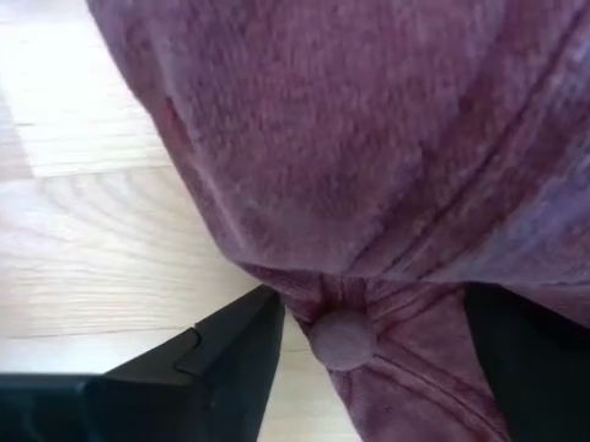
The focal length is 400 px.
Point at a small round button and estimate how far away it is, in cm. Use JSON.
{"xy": [343, 339], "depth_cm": 9.6}
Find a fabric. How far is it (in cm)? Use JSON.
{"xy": [425, 145], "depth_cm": 6.1}
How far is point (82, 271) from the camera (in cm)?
11.3
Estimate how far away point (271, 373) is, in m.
0.094
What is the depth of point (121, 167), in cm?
10.3
